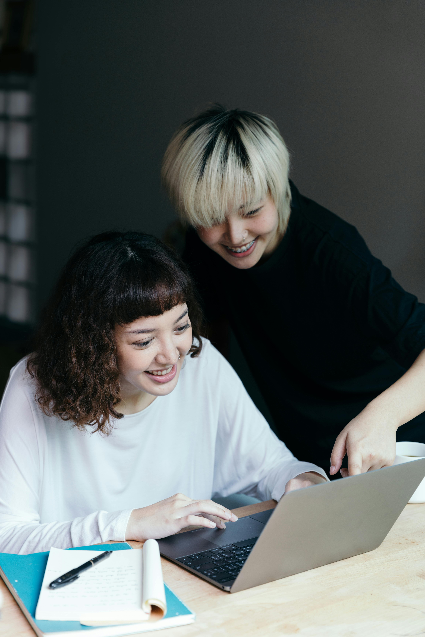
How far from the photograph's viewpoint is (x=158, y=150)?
2943 mm

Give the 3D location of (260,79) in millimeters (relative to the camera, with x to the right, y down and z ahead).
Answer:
(195, -966, 2459)

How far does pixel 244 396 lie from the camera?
1.50 m

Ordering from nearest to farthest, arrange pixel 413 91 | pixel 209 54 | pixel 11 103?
pixel 413 91 < pixel 209 54 < pixel 11 103

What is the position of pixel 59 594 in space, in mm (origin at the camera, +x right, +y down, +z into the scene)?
(-208, 374, 825)

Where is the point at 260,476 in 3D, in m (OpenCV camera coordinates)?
(0.11, 0.37, 1.42)

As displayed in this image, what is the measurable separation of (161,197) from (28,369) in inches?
72.1

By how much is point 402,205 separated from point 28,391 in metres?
1.45

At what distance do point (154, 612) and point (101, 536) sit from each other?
9.8 inches

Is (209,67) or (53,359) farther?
(209,67)

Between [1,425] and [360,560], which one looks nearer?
[360,560]

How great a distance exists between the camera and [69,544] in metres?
1.04

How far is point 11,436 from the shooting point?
121cm

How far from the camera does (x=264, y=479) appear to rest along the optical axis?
4.61ft

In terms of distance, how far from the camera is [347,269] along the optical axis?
140 cm

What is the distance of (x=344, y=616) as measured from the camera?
0.81m

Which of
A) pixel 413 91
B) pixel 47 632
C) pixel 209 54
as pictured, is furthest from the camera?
pixel 209 54

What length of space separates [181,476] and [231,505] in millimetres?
177

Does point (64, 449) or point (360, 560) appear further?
point (64, 449)

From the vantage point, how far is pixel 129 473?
1365mm

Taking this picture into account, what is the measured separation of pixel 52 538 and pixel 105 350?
0.36 meters

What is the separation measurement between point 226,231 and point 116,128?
198cm

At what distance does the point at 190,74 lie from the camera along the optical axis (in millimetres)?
2729
